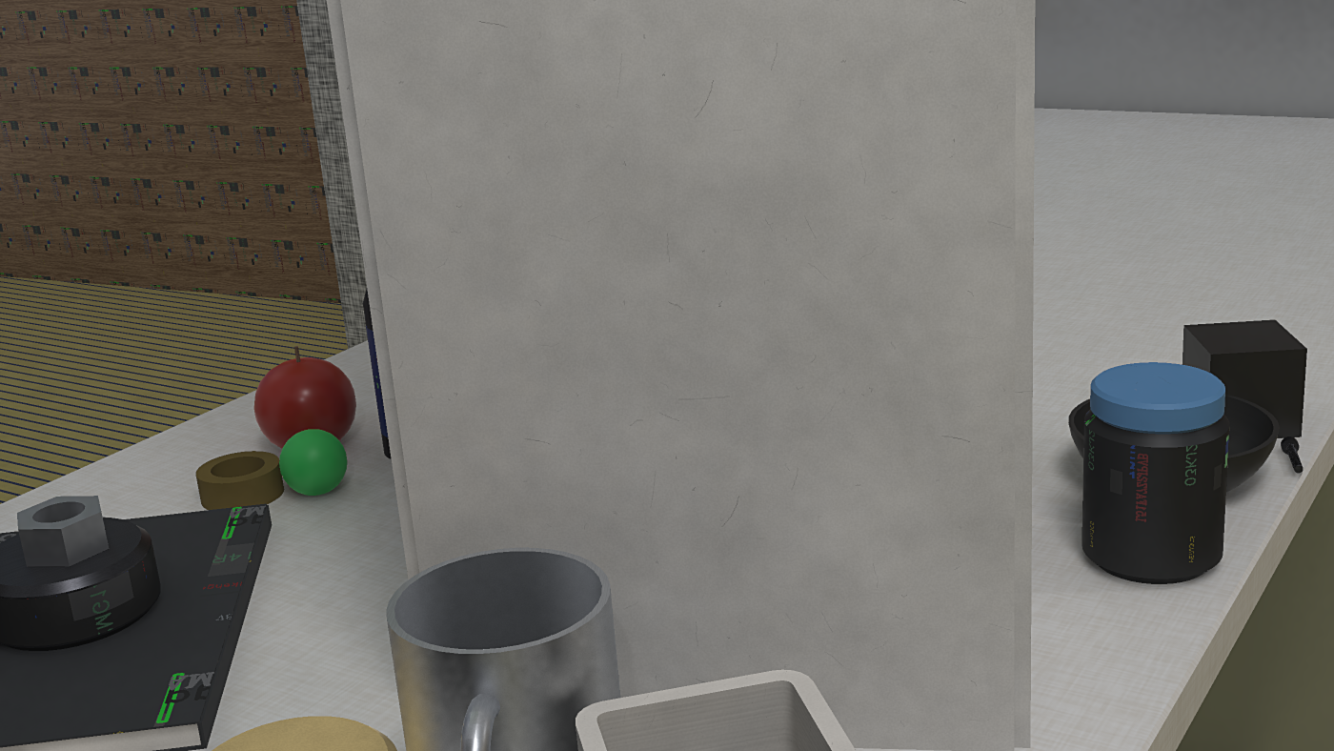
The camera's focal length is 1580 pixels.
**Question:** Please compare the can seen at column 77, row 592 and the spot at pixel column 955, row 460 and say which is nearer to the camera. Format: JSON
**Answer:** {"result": "spot at pixel column 955, row 460"}

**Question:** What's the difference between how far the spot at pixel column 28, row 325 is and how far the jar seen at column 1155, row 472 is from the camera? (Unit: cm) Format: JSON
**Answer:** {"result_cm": 379.0}

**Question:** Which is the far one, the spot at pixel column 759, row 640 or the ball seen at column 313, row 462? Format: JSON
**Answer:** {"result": "ball seen at column 313, row 462"}

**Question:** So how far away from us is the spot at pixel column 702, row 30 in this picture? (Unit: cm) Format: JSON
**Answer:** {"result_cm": 56.7}

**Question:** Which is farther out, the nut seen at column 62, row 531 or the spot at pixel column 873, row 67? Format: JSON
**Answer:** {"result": "nut seen at column 62, row 531"}

